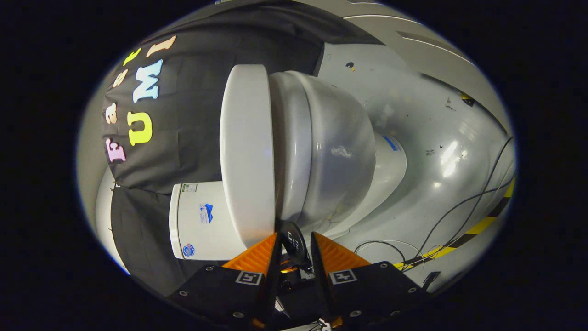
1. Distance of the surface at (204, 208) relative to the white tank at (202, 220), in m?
~0.053 m
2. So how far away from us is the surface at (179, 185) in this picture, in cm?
~43.4 cm
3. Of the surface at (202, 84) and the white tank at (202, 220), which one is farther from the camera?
the surface at (202, 84)
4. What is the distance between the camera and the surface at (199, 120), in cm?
~75.5 cm
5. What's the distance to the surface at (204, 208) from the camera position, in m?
~0.415 m
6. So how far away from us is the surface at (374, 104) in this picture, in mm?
~386 mm
